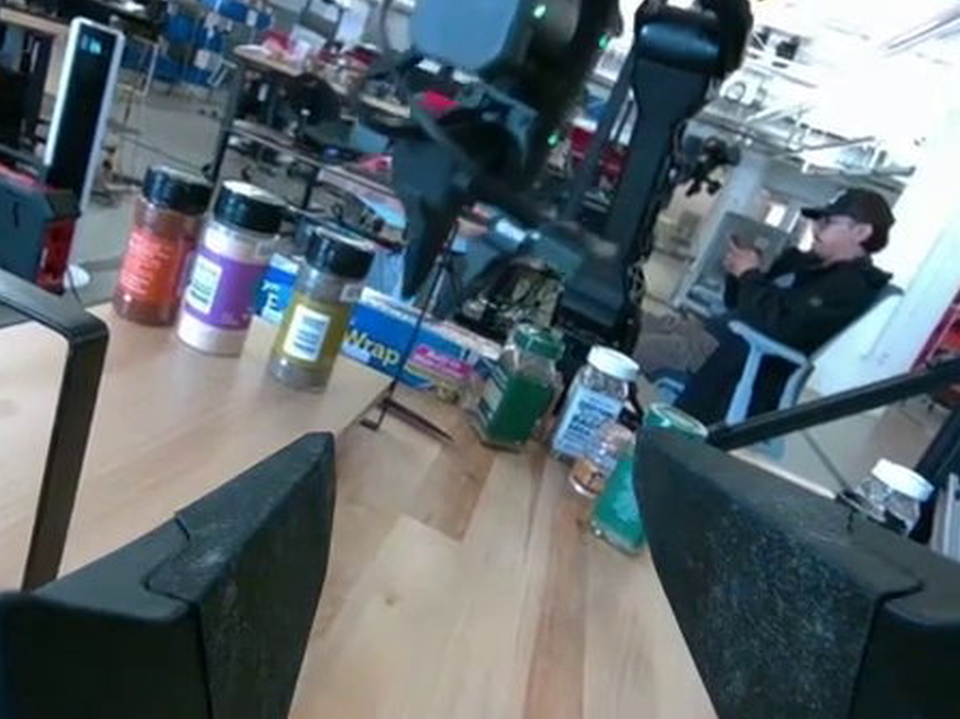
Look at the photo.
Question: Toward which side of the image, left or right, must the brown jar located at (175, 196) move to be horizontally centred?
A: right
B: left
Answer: A

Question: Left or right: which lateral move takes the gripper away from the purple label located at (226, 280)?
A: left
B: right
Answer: B

